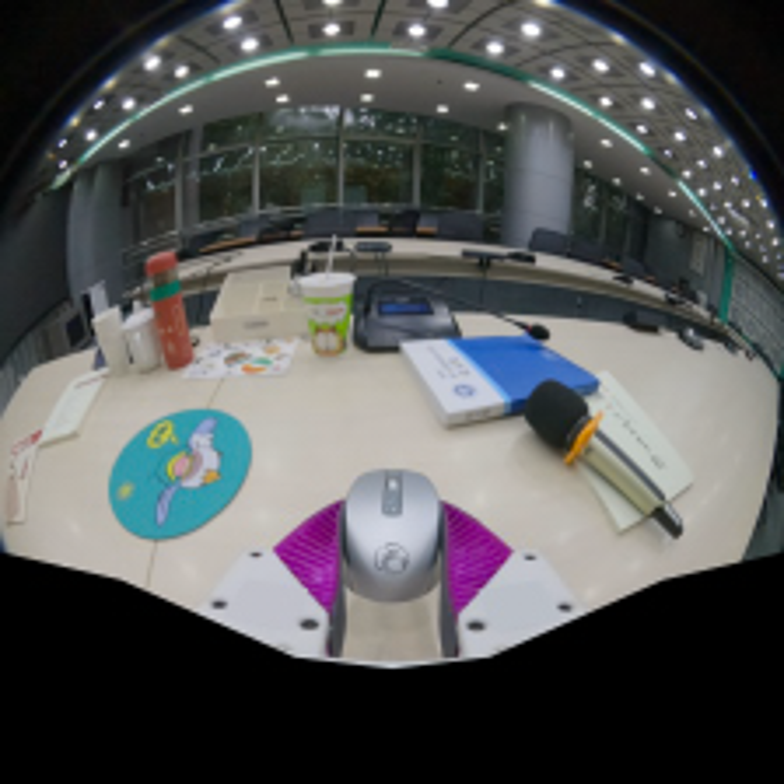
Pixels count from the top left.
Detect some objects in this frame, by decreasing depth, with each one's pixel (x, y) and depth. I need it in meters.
beige box: [253, 302], 0.585 m
sticker sheet: [260, 358], 0.516 m
green and white cup: [330, 295], 0.447 m
blue and white box: [481, 376], 0.435 m
white bottle: [138, 330], 0.416 m
red bottle: [162, 271], 0.389 m
black microphone: [554, 411], 0.316 m
teal round mouse pad: [187, 467], 0.292 m

